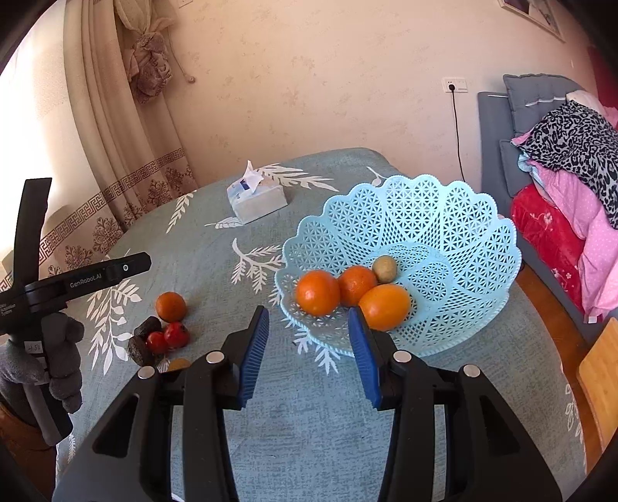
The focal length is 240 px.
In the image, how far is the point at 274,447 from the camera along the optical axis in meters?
0.13

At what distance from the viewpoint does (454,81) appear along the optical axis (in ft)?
2.83

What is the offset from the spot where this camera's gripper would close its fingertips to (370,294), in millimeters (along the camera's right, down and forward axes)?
(49, -5, 51)

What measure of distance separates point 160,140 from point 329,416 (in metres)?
1.31

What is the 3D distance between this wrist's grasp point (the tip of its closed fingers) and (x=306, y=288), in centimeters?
5.6

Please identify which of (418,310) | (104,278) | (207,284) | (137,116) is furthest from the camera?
(137,116)

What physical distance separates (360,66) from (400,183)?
1.05 meters

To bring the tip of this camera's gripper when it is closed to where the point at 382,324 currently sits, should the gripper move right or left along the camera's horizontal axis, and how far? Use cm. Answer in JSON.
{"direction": "right", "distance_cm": 5.7}

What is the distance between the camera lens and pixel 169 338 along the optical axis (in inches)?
8.55

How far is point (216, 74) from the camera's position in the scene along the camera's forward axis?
86.7 cm

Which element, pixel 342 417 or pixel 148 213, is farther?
pixel 148 213

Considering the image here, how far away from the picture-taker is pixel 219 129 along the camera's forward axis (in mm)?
1038

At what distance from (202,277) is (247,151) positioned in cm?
98.3

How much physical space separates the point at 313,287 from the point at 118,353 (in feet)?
0.96

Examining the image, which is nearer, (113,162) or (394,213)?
(394,213)

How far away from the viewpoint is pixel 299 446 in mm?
125

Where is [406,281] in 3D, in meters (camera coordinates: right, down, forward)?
(0.096, 0.026, 0.212)

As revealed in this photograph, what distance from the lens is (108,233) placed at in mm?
570

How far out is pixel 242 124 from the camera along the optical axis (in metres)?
1.03

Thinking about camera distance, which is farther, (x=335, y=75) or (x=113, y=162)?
(x=335, y=75)

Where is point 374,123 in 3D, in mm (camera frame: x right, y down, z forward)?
(351, -664, 1047)

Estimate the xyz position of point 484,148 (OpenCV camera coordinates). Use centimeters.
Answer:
(107.7, -63.7, 102.7)

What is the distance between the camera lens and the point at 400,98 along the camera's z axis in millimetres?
963

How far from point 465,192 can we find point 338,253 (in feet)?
0.51

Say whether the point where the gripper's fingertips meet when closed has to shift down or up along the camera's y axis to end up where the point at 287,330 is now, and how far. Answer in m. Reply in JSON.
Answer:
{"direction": "down", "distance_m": 0.036}

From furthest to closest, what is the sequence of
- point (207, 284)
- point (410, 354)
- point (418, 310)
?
1. point (207, 284)
2. point (418, 310)
3. point (410, 354)

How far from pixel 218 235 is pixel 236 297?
17.3 centimetres
